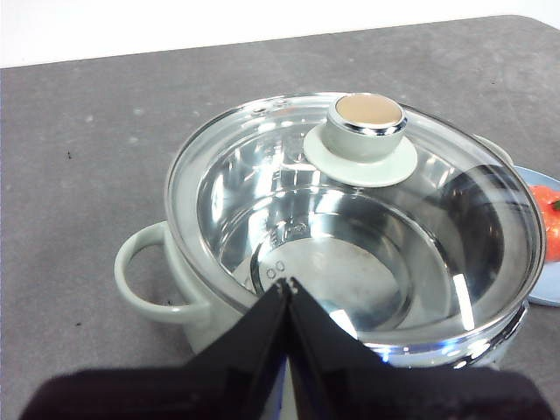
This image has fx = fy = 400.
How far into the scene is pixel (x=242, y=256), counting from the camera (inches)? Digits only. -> 12.6
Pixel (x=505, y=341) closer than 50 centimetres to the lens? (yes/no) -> Yes.
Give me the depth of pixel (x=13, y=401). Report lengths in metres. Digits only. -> 0.284
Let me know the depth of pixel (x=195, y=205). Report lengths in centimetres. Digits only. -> 25.9
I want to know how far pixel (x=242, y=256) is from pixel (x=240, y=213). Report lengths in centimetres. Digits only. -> 3.5
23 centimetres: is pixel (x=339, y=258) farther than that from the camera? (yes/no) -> Yes.
